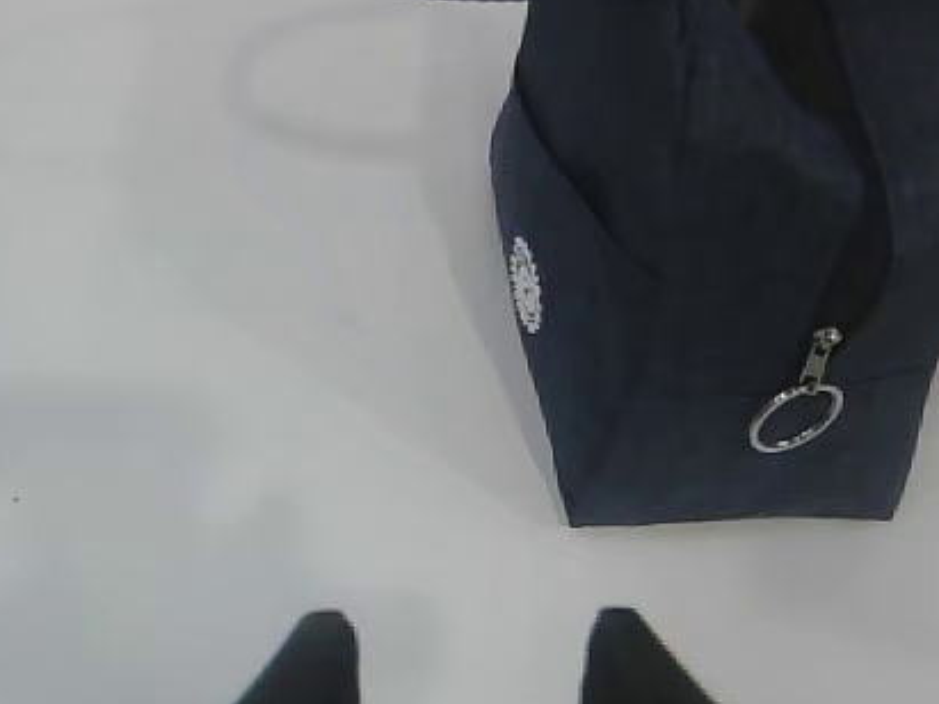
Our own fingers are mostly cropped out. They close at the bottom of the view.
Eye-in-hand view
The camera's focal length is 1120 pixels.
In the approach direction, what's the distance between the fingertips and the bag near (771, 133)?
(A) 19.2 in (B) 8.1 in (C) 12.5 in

B

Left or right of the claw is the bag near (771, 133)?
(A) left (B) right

B

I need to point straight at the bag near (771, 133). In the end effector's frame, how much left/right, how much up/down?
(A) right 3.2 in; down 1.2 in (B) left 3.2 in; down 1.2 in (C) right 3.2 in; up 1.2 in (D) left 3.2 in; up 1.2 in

C

